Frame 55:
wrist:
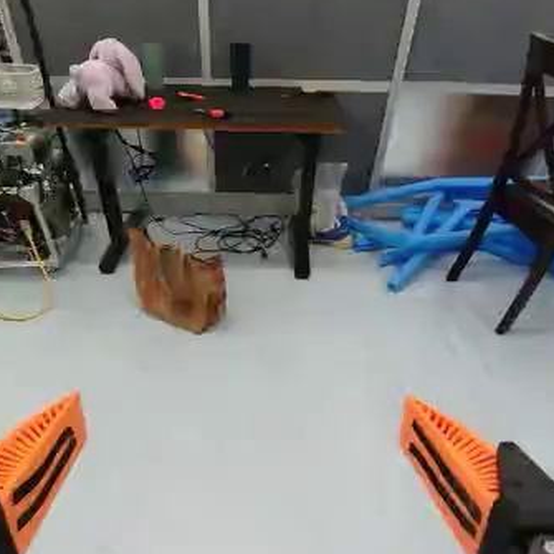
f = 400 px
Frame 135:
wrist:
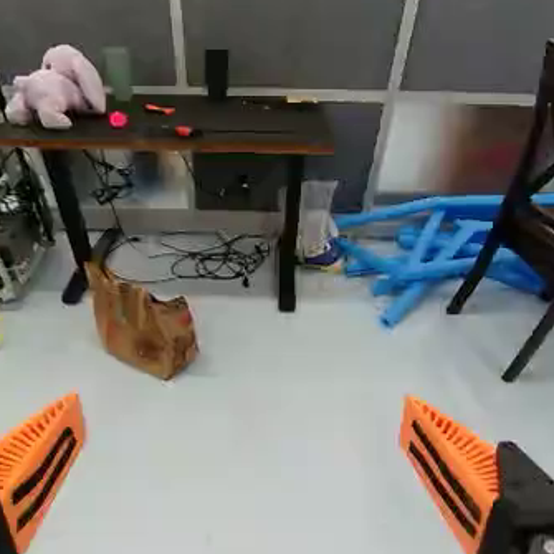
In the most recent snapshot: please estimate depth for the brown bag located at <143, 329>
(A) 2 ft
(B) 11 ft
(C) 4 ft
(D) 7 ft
C
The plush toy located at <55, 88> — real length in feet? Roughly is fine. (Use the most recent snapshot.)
1 ft
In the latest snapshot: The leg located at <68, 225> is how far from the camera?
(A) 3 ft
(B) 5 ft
B
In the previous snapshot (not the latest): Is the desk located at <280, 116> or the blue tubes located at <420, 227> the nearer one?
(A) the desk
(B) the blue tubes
A
